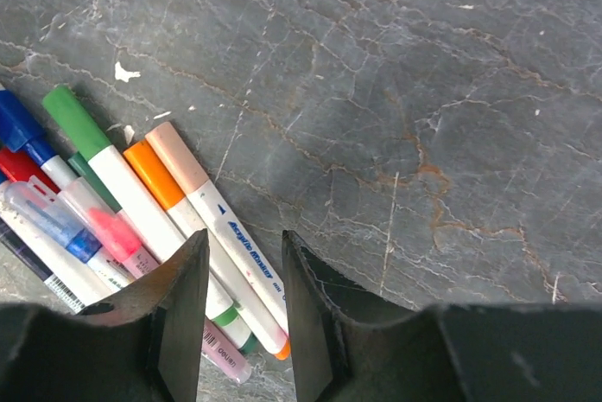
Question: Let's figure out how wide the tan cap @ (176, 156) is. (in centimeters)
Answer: ~1.2 centimeters

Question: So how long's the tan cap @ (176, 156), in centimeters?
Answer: ~3.0 centimeters

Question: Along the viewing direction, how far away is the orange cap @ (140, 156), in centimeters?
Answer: ~15.2 centimeters

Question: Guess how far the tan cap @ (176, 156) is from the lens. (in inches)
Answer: ~6.0 inches

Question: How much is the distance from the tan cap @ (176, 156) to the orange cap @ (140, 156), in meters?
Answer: ~0.015 meters

